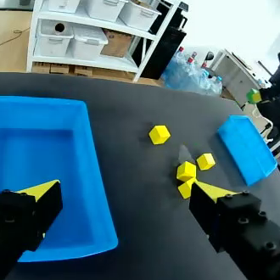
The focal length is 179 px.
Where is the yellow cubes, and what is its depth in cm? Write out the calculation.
Position in the image: (159, 133)
Edge pixels: (150, 139), (168, 130)
Size in pixels = √((168 - 150)² + (139 - 130)²) = 20 px
Actual size ≈ 4.6 cm
Distance = focal length · actual size / size in pixels = 179 · 4.6 / 20 = 41.2 cm
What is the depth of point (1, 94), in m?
0.311
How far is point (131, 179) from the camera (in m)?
0.314
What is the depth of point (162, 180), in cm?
33.8
